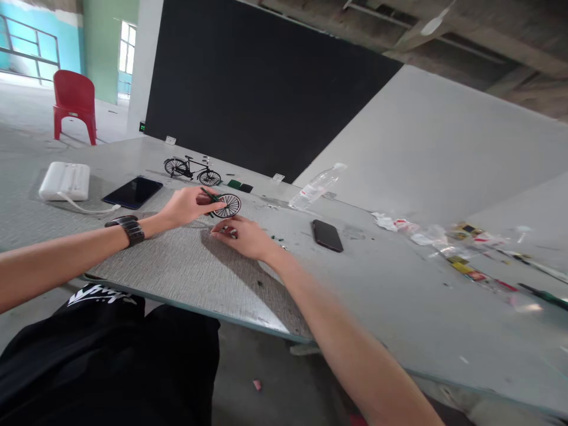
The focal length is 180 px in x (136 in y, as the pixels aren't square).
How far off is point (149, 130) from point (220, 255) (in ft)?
2.85

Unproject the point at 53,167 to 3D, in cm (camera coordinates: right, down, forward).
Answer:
(-45.3, -12.6, 23.7)

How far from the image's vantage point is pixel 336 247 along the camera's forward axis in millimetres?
582

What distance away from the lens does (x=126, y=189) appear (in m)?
0.32

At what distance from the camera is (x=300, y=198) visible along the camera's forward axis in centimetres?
69.9

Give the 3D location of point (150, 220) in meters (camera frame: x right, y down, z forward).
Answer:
(-0.193, 0.015, 0.231)

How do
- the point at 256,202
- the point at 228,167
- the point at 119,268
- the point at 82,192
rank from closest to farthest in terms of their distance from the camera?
the point at 119,268
the point at 82,192
the point at 256,202
the point at 228,167

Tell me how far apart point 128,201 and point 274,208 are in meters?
0.44

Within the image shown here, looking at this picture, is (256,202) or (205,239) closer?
(205,239)

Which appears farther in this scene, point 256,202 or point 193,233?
point 256,202

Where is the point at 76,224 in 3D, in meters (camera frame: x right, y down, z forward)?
(-0.322, 0.027, 0.203)

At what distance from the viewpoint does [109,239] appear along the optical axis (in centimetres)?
17.9

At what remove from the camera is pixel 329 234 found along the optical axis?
0.62m

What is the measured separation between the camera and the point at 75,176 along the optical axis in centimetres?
24.7

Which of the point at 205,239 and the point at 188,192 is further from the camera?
the point at 205,239

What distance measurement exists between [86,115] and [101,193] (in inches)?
94.20

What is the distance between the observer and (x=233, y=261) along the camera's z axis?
33.3cm

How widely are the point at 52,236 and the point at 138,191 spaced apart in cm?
20.3

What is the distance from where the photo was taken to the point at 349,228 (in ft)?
2.64

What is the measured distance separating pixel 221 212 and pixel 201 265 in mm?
135

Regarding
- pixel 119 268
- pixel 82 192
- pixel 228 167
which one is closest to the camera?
pixel 119 268

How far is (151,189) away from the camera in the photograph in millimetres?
374

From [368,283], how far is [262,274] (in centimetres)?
28.1
